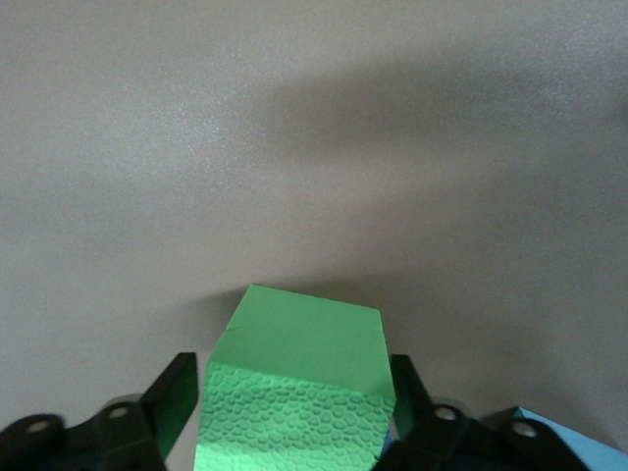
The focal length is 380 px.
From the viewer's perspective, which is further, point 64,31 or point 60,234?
point 60,234

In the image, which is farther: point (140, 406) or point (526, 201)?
point (526, 201)

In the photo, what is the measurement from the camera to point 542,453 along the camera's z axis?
0.091m

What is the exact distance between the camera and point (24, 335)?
0.623ft

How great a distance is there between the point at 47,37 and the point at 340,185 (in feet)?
0.427

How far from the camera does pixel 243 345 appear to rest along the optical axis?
0.420 feet

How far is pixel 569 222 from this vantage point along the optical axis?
0.517 feet

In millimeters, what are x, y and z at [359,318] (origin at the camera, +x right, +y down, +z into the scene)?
(18, 34, 162)

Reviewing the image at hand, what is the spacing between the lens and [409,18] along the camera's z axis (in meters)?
0.140

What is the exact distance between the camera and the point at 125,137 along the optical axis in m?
0.159

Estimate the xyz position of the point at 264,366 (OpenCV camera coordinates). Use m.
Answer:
(-0.017, 0.040, 0.120)

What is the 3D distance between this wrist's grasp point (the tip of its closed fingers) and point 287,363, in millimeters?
46

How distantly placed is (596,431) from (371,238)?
150mm

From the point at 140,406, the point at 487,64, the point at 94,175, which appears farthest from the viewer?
the point at 94,175

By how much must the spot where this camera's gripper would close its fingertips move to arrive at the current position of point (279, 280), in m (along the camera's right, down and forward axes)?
(-0.007, -0.044, 0.009)

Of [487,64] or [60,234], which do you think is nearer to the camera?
[487,64]

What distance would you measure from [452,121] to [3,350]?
0.242 metres

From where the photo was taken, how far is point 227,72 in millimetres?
149

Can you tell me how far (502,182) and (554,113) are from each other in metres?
0.031

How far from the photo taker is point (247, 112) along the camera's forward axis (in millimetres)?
153

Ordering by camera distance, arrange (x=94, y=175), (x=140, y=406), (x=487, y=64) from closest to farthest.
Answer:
(x=140, y=406) < (x=487, y=64) < (x=94, y=175)

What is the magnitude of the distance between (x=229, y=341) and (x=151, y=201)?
76 millimetres

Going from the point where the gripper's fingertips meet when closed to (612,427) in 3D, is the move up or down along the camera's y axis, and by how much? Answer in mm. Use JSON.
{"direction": "down", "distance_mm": 29}

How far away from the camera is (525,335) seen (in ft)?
0.570

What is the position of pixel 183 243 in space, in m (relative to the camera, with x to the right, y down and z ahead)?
(-0.060, 0.002, 0.171)

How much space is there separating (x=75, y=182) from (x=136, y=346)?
83mm

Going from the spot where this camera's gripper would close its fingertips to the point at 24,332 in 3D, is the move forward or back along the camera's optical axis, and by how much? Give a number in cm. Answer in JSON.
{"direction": "forward", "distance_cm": 2.5}
